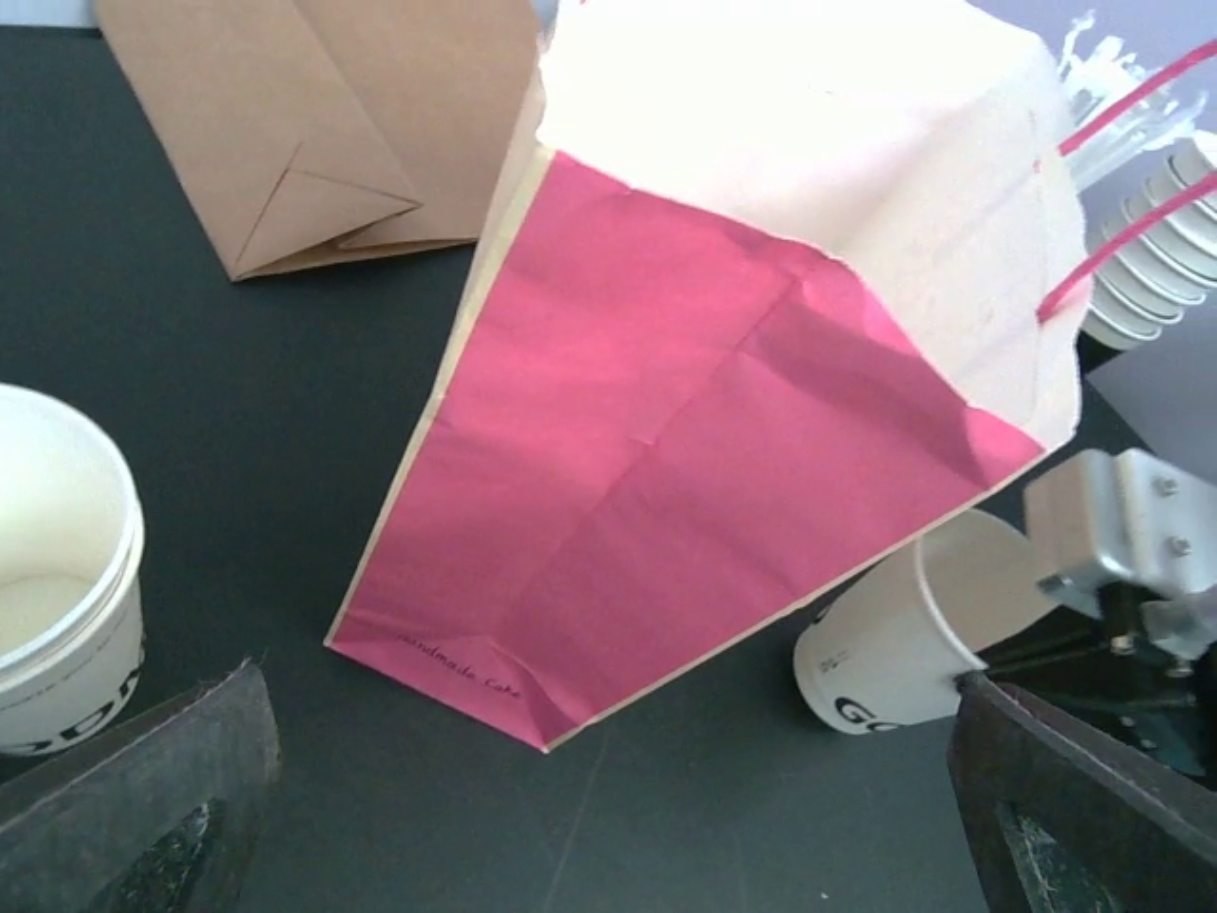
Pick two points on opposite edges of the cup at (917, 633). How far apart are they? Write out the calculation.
Actual span: about 13.2 cm
Endpoints: (828, 723), (1019, 532)
Apparent span = sqrt((1019 - 828)^2 + (723 - 532)^2) = 270 px
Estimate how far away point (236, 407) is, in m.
0.368
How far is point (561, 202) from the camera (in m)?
0.118
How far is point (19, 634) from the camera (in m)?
0.267
